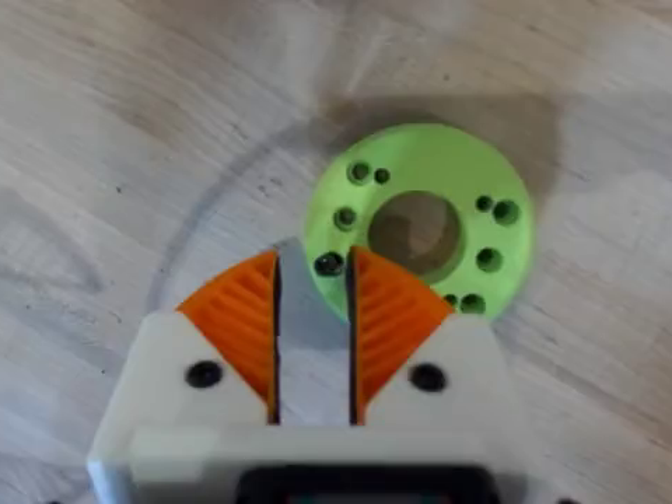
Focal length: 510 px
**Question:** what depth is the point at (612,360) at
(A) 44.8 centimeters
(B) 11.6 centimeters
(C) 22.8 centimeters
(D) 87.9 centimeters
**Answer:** C

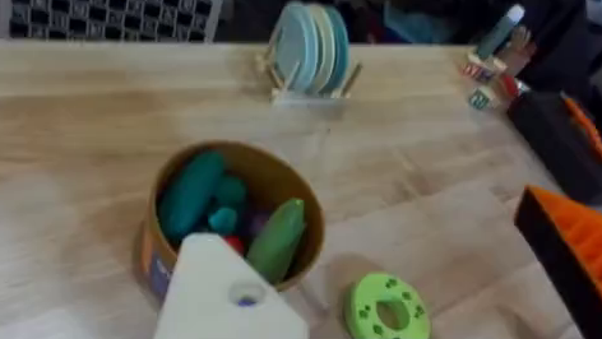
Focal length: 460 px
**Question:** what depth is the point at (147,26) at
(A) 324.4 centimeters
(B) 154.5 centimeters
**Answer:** B

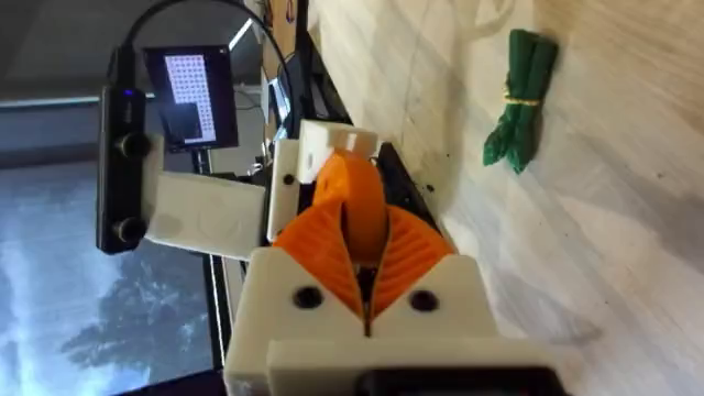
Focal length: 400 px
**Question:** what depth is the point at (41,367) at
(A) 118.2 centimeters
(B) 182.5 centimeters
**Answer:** B

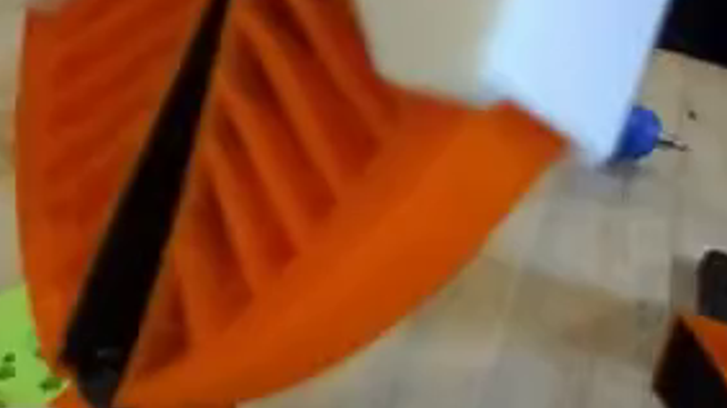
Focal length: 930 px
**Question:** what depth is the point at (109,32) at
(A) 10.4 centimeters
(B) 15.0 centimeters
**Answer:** B

